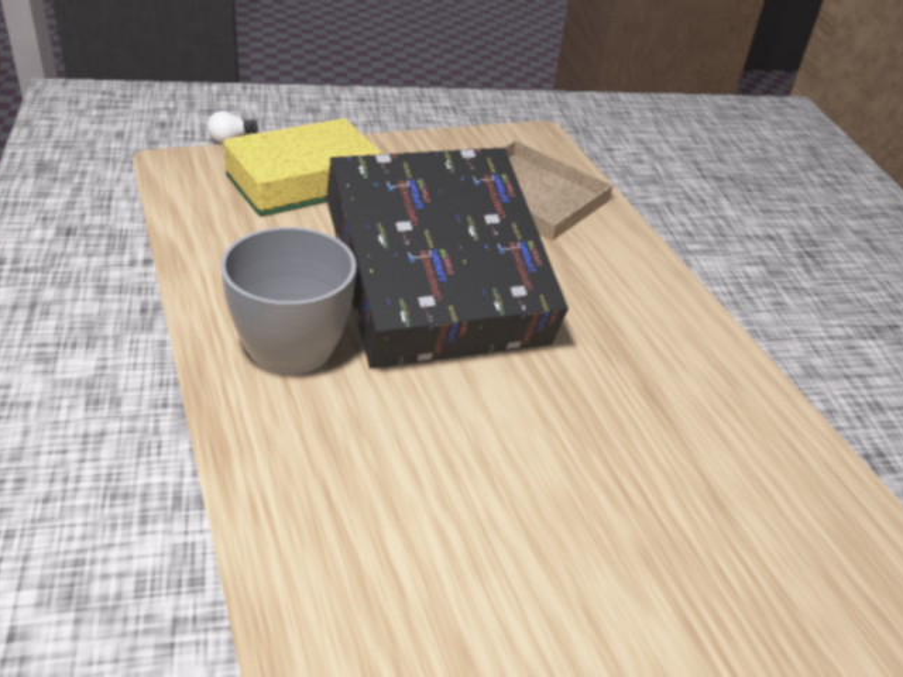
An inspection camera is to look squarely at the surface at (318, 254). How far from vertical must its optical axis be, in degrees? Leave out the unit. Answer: 85
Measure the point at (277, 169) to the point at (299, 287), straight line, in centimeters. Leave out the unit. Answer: 14.7
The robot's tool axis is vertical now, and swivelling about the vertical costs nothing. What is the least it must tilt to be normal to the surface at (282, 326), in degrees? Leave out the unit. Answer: 85
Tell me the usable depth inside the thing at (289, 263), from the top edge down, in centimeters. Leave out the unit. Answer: 6.8
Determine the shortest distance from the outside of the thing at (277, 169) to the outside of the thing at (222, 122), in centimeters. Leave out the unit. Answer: 4.0
